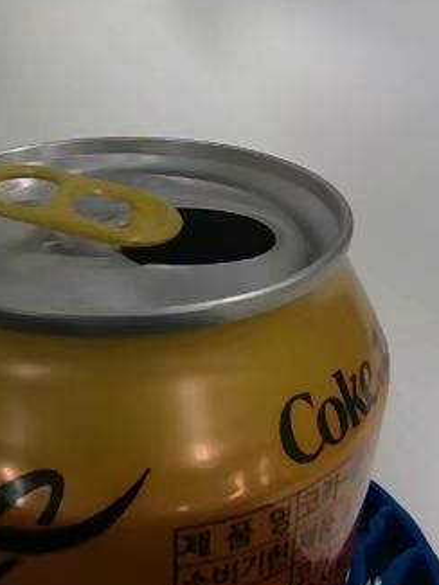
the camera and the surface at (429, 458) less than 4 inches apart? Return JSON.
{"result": false}

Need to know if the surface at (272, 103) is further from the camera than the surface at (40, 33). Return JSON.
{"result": false}

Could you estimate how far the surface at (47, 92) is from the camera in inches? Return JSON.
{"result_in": 15.4}

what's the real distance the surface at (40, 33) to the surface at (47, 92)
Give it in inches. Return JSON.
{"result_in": 3.0}

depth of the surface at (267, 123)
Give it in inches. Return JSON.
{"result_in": 14.4}

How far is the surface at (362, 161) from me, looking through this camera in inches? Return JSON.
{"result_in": 13.5}

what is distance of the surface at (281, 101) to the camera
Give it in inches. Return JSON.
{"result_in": 14.9}

